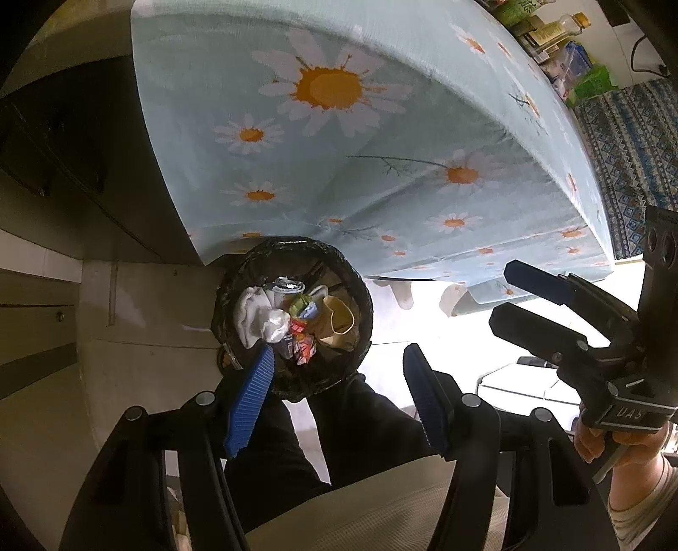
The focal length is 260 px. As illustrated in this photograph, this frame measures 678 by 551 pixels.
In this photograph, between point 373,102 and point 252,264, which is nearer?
point 373,102

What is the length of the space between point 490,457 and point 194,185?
21.3 cm

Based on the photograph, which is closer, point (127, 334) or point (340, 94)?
point (340, 94)

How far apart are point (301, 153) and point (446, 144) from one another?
81 mm

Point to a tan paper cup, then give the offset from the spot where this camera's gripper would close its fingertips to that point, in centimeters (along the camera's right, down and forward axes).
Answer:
[334,317], offset (-0.9, 2.4, 31.3)

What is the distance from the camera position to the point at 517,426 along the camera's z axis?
6.0 cm

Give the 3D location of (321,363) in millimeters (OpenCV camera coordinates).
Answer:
(-34, 143, 456)

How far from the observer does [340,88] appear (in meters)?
0.08

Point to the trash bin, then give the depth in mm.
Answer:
(292, 317), 435 mm

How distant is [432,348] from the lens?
3.969 ft

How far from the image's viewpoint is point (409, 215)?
0.775 ft

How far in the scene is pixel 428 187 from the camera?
0.569ft

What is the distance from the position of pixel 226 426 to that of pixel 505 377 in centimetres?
173.4

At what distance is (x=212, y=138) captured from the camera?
11.0cm

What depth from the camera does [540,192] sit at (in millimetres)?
143

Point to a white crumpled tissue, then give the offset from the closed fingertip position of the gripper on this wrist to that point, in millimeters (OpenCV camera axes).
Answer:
(262,317), offset (-125, 20, 274)

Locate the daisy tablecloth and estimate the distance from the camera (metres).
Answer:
(339, 127), 0.111 metres

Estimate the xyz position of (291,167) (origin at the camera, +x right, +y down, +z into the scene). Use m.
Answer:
(-0.031, -0.074, 0.155)

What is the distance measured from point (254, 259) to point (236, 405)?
301 millimetres

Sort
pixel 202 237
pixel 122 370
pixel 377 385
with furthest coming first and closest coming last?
pixel 377 385, pixel 122 370, pixel 202 237

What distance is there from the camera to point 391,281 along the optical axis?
1120 millimetres
